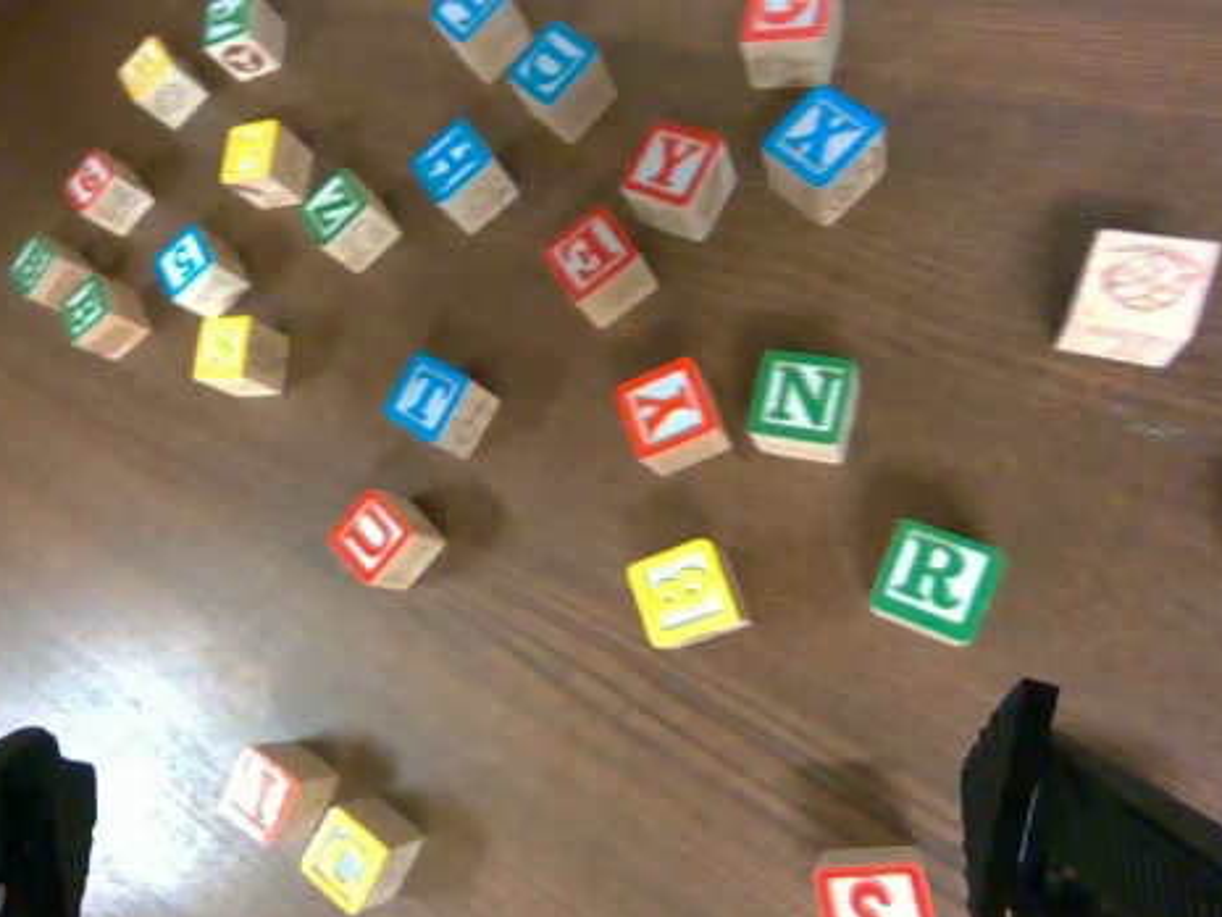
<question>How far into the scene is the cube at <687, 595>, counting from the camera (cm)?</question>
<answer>29.0 cm or so.</answer>
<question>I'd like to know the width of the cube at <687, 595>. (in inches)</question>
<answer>The cube at <687, 595>: about 1.3 in.</answer>
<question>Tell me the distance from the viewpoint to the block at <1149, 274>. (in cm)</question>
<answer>The depth is 25.0 cm.</answer>
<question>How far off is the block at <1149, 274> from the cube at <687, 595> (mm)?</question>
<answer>Estimated: 168 mm.</answer>
